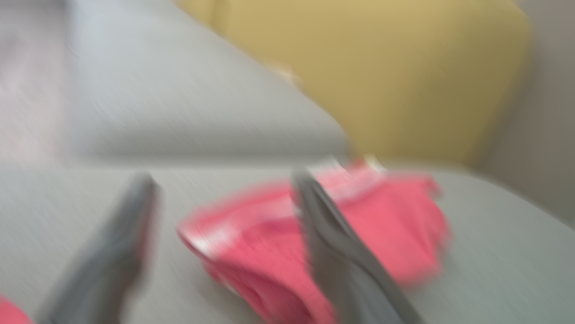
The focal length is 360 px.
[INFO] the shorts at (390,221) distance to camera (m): 0.364
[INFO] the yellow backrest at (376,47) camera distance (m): 0.825
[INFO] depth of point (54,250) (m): 0.234
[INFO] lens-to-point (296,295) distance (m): 0.215
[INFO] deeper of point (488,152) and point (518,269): point (488,152)
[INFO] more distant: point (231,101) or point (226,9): point (226,9)
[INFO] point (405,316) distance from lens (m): 0.068
